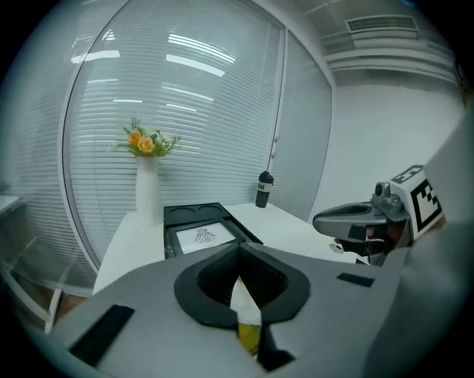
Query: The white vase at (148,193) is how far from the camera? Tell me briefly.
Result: About 0.295 m.
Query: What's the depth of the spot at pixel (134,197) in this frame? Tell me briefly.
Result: 0.364 m.
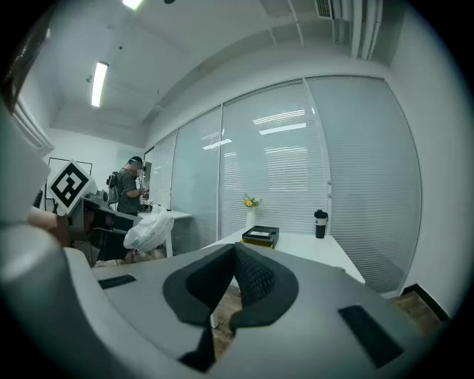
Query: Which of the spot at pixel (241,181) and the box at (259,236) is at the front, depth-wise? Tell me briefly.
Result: The box at (259,236), it seems.
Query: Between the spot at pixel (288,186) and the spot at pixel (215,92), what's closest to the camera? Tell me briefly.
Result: The spot at pixel (288,186), I think.
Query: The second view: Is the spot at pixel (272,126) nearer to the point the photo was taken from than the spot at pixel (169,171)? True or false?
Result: True
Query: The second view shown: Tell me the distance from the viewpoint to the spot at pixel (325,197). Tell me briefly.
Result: I'd estimate 0.750 m.
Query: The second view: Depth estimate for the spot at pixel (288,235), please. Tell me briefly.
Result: 0.803 m, roughly.
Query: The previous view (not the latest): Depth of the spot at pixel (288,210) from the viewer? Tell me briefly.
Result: About 0.999 m.
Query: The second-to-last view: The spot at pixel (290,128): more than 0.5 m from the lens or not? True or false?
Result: True
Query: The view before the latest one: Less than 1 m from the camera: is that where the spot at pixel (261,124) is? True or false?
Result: True
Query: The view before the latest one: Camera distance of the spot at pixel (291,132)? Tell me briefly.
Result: Around 0.734 m.
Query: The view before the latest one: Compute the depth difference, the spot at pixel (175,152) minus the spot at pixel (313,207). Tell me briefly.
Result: Just about -0.918 m.
